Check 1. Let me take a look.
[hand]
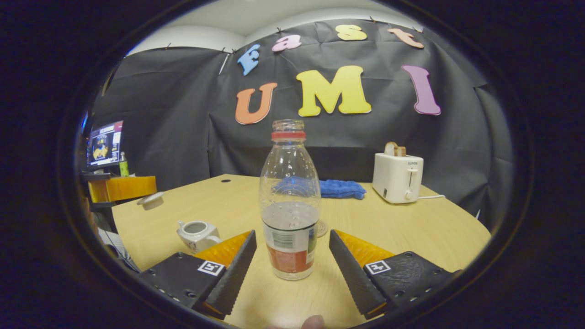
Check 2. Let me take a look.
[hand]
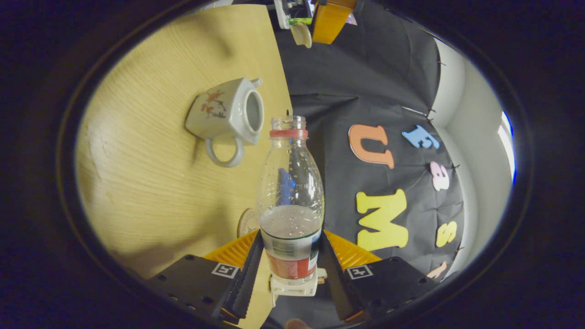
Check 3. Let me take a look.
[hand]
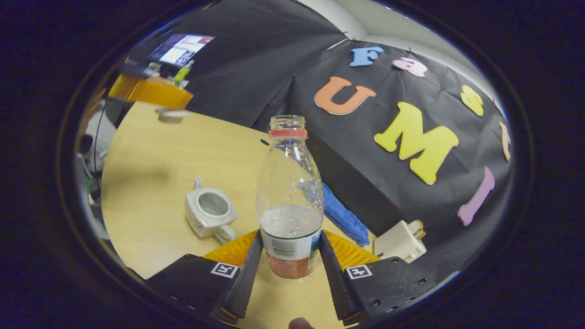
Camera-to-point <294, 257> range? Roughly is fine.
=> Looks like 11 centimetres.
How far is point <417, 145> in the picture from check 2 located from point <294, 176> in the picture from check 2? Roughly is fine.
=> Estimated: 126 centimetres.
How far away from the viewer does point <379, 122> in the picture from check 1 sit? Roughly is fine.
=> I'd estimate 54 centimetres.
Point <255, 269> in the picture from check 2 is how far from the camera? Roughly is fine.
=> Somewhere near 8 centimetres.
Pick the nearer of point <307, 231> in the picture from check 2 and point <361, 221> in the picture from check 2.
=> Should be point <307, 231> in the picture from check 2.
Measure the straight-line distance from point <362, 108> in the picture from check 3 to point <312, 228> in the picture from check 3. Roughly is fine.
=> It's about 78 centimetres.
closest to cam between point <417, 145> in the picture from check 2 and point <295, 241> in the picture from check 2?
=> Point <295, 241> in the picture from check 2, by the look of it.
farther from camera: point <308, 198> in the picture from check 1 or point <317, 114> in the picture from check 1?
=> Farther: point <317, 114> in the picture from check 1
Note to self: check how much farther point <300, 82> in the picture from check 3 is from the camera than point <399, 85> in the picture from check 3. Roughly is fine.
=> 39 centimetres farther.
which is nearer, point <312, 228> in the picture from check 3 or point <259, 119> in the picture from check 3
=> Closer: point <312, 228> in the picture from check 3
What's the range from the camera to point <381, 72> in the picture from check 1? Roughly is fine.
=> Maybe 48 centimetres.
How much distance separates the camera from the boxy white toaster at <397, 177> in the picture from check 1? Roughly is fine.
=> Somewhere near 36 centimetres.
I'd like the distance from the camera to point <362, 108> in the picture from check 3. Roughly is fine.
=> Looks like 67 centimetres.
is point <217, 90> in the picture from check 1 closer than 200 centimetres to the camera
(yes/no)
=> Yes
